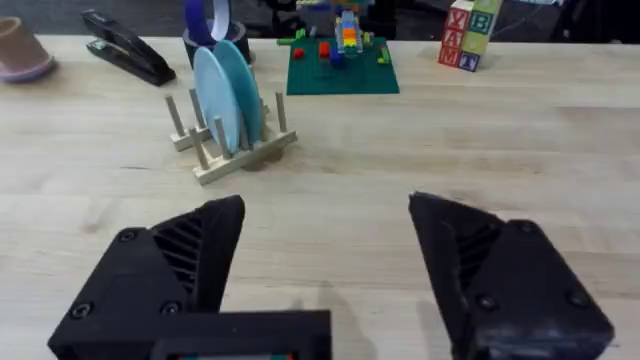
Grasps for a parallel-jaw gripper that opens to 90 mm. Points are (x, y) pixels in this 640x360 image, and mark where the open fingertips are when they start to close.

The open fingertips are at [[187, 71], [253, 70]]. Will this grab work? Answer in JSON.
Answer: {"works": true}

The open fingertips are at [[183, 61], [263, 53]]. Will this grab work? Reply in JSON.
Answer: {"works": false, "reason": "slips"}

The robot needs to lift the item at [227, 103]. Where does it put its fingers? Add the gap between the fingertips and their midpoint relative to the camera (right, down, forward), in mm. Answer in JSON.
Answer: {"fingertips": [[191, 79], [268, 78]], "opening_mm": 80, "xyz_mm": [-98, -99, 377]}

